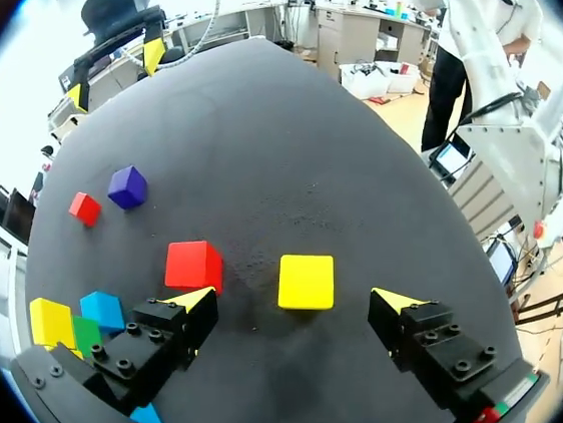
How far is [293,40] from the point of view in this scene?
1823 millimetres

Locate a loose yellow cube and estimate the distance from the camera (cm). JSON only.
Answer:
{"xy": [305, 283], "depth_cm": 11.5}

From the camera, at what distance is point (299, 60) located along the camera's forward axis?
327mm

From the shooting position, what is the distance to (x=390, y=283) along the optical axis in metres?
0.14

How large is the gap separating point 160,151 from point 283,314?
0.23m

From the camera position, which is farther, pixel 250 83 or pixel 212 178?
pixel 250 83

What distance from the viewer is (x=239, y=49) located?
39.4cm

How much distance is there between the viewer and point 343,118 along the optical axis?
228mm

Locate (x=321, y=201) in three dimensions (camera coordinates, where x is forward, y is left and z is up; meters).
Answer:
(0.175, -0.033, 0.008)

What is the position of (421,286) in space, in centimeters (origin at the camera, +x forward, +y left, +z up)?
(13.1, -10.9, -5.9)

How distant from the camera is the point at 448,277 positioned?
0.13 metres

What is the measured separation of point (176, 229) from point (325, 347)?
0.15 metres

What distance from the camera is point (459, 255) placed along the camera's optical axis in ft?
0.45

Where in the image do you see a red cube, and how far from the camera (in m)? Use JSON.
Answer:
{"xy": [193, 266], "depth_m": 0.124}

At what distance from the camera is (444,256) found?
14.0 centimetres

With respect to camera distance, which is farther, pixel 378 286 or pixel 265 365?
pixel 378 286

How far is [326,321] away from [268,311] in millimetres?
40

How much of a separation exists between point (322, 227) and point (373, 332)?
0.09 metres

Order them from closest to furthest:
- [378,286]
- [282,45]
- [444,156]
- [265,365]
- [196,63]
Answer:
[265,365] → [378,286] → [196,63] → [444,156] → [282,45]
